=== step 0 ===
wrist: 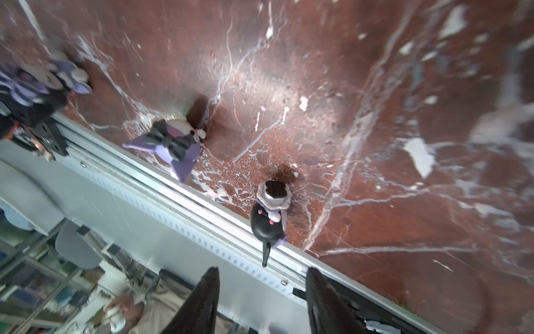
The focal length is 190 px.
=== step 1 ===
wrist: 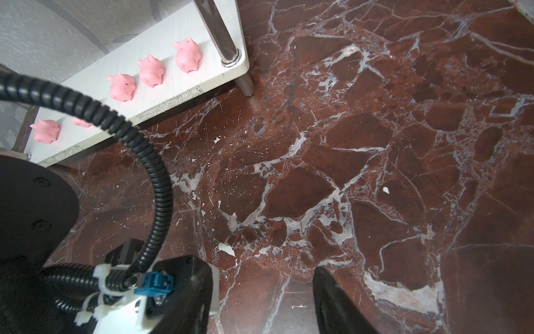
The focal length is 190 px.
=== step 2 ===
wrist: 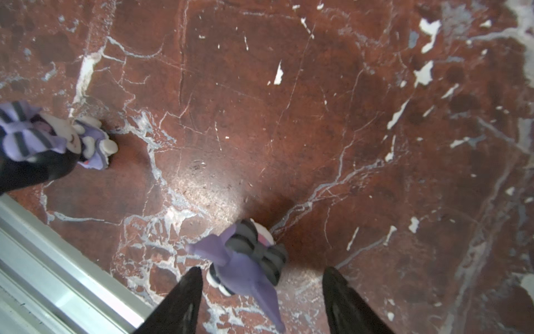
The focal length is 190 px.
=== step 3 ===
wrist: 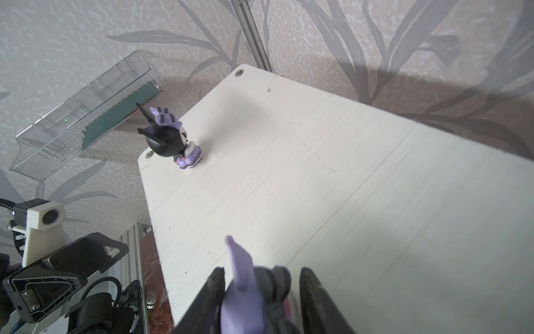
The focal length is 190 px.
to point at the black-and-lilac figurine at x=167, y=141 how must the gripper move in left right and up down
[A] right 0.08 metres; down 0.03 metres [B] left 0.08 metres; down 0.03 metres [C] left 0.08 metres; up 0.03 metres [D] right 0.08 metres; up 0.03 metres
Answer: C
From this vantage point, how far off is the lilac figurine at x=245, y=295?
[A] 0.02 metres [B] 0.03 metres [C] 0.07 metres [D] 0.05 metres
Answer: C
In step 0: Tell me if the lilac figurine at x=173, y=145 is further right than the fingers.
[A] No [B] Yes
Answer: A
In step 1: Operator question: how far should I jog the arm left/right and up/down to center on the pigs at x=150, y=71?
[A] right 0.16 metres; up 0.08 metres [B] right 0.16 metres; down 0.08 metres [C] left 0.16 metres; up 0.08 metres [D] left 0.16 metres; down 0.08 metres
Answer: C
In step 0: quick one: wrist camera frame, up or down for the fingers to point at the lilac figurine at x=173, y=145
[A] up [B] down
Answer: A
